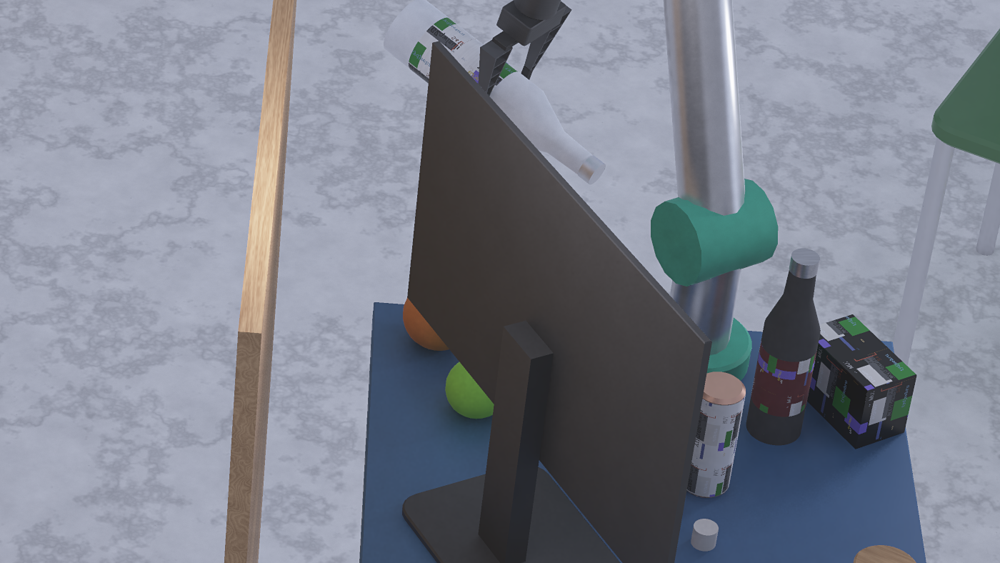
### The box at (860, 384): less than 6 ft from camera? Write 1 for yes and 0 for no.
0

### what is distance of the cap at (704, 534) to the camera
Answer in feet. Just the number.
11.0

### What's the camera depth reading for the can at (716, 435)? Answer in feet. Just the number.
11.1

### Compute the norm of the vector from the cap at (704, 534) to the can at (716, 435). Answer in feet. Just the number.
0.3

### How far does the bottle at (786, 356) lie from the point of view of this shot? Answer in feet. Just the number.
11.3

